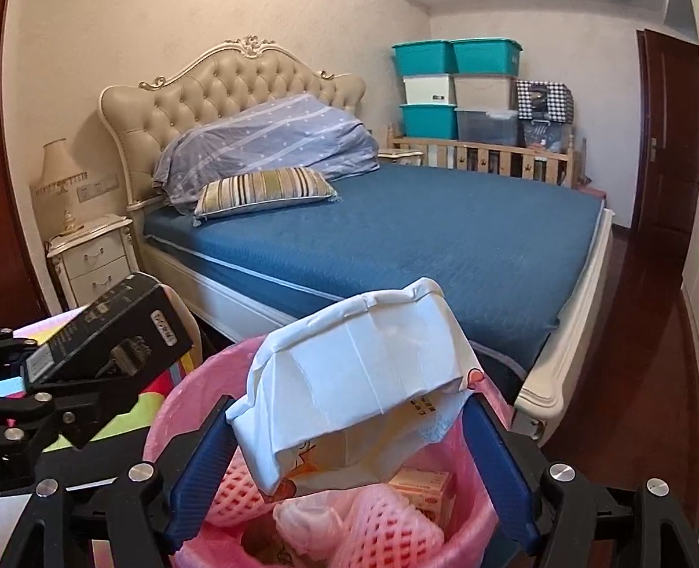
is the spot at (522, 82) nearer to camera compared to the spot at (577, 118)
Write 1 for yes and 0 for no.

1

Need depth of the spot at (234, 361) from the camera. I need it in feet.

From the viewpoint of this photo, the spot at (234, 361) is 0.9 feet away.

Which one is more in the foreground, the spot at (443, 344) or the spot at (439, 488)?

Of the spot at (443, 344) and the spot at (439, 488), the lower depth value goes to the spot at (443, 344).

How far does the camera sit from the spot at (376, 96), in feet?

Measured from the camera, the spot at (376, 96) is 9.9 feet away.

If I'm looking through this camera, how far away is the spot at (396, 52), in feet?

Relative to the camera, the spot at (396, 52) sits at a depth of 9.6 feet.

